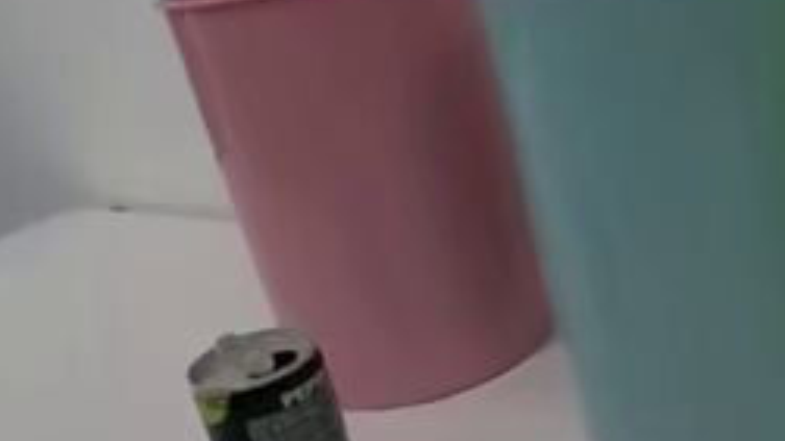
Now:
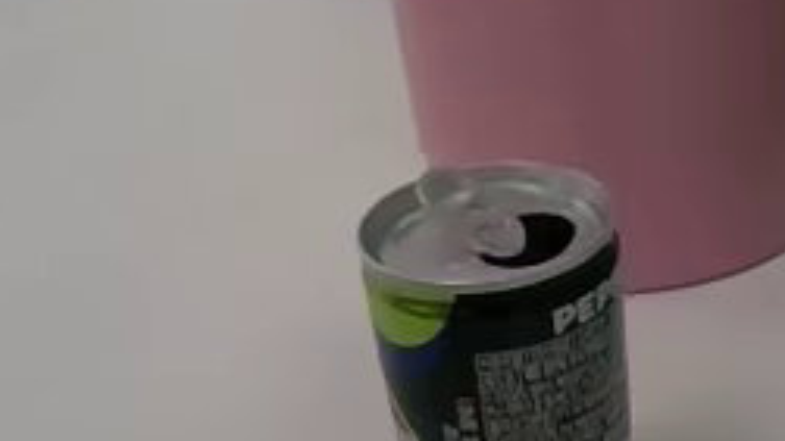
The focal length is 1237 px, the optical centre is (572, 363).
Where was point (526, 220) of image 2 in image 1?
[275, 355]
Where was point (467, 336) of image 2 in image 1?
[240, 413]
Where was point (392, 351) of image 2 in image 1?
[211, 430]
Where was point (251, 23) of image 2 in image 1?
[188, 260]
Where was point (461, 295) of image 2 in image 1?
[233, 392]
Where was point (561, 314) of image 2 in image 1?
[286, 396]
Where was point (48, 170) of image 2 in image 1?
[44, 379]
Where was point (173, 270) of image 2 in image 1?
[127, 430]
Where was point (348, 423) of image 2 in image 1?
out of view
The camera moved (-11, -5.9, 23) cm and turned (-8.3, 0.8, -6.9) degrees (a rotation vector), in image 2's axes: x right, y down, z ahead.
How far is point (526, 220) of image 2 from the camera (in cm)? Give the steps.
In image 1: (275, 355)
Lens distortion: small
Without the rotation = (275, 355) rotated by (8.3, -0.8, 6.9) degrees = (267, 137)
Parallax in x = 267 - 526 = -259 px
Pixels from centre = 267 - 572 = -305 px
Depth = (focal length * move right - pixels from centre * move ahead) / parallax = (1237 * (-11) - (-305) * 23) / (-259) = (-13607 - (-7015)) / (-259) = -6592 / (-259) = 25.5 cm
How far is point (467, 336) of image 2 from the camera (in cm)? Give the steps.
In image 1: (240, 413)
Lens distortion: small
Without the rotation = (240, 413) rotated by (8.3, -0.8, 6.9) degrees = (226, 192)
Parallax in x = 226 - 467 = -241 px
Pixels from centre = 226 - 572 = -346 px
Depth = (focal length * move right - pixels from centre * move ahead) / parallax = (1237 * (-11) - (-346) * 23) / (-241) = (-13607 - (-7958)) / (-241) = -5649 / (-241) = 23.4 cm
